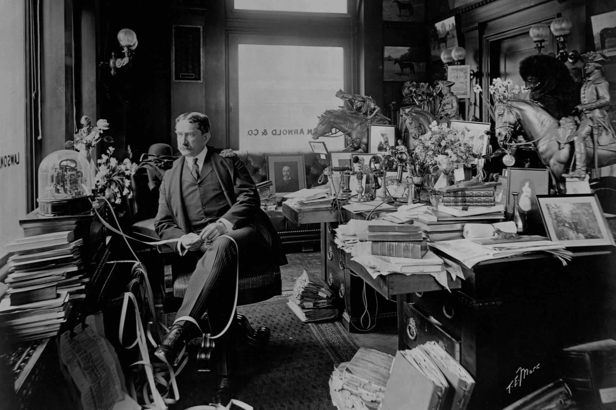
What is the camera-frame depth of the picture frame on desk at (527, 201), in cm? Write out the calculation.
Edges: (527, 168), (527, 223)
Actual span parallel to the image plane ≈ 27.0 cm
Span in the image = 223 - 168 = 55 px
Focal length ≈ 440 px
Depth = focal length · actual span / span in the image = 440 · 27.0 / 55 = 216.0 cm
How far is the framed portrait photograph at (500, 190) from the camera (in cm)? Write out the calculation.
Edges: (501, 175), (500, 204)
Actual span parallel to the image plane ≈ 15.3 cm
Span in the image = √((501 - 500)² + (204 - 175)²) = 29 px
Depth = focal length · actual span / span in the image = 440 · 15.3 / 29 = 232.1 cm
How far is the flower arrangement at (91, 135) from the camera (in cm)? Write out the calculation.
Edges: (66, 141), (113, 141)
Actual span parallel to the image plane ≈ 31.0 cm
Span in the image = 113 - 66 = 47 px
Depth = focal length · actual span / span in the image = 440 · 31.0 / 47 = 290.2 cm
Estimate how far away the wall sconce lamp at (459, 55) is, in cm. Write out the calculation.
Edges: (458, 46), (458, 64)
Actual span parallel to the image plane ≈ 27.3 cm
Span in the image = 64 - 46 = 18 px
Depth = focal length · actual span / span in the image = 440 · 27.3 / 18 = 667.3 cm
